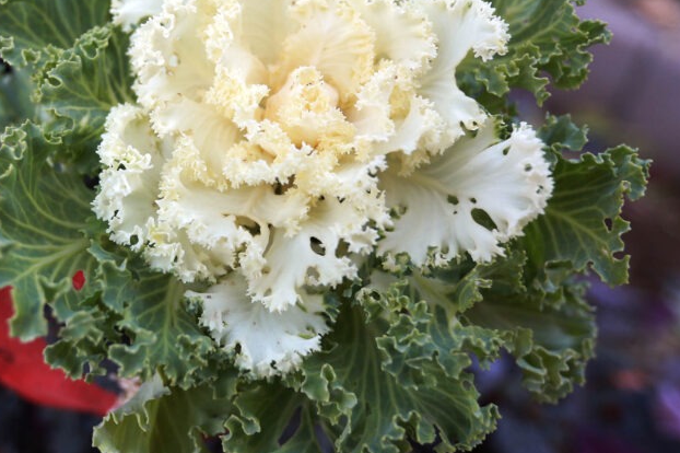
The green outer leaf at (22, 228) lies at a distance from the ruffled white leaf at (466, 193) of about 16.7 cm.
Measured from the camera, the ruffled white leaf at (466, 193) is 42.9 cm away.
